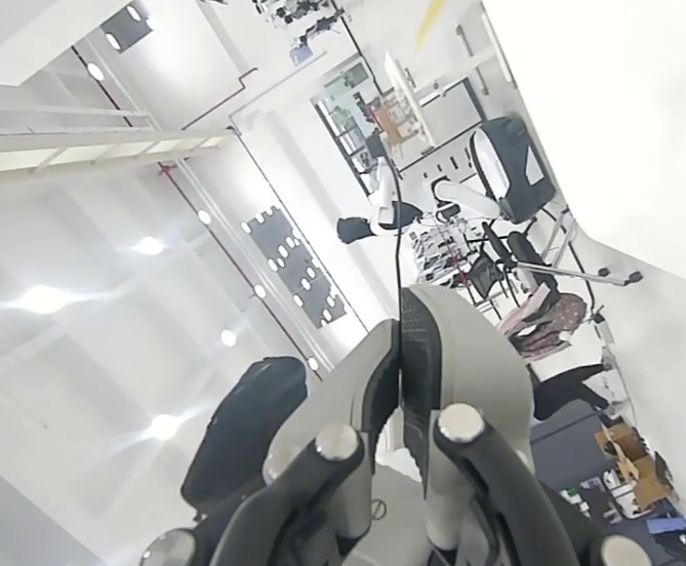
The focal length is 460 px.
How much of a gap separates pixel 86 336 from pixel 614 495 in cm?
570.4

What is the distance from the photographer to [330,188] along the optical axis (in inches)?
286.05

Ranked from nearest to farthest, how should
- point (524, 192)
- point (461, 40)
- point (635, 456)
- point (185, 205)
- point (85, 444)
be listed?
point (524, 192) < point (461, 40) < point (635, 456) < point (85, 444) < point (185, 205)

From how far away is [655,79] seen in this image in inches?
11.58

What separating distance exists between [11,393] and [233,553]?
5790 millimetres

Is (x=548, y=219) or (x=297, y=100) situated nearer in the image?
(x=548, y=219)

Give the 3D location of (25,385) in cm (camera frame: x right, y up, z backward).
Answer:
(-308.4, -103.6, -491.2)

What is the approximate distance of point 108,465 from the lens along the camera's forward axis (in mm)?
5023

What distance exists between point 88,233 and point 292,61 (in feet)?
11.723

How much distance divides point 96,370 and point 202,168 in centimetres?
373.8

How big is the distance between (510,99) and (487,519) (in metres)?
3.184

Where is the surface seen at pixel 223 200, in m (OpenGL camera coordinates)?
(-1.882, 1.319, -7.901)

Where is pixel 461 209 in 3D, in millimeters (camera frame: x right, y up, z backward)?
(870, 512, -3211)

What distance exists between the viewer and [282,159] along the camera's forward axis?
24.061 ft

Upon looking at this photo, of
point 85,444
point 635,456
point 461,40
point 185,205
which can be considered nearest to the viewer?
point 461,40

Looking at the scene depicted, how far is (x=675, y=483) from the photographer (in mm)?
3315

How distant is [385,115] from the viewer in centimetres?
308.6

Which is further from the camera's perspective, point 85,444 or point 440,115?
point 85,444

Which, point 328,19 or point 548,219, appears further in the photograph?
point 328,19

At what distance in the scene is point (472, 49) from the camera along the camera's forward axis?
9.801 feet

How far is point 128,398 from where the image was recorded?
5.489 m

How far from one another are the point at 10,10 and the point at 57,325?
295.3 centimetres

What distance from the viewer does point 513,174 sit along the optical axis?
2778 millimetres
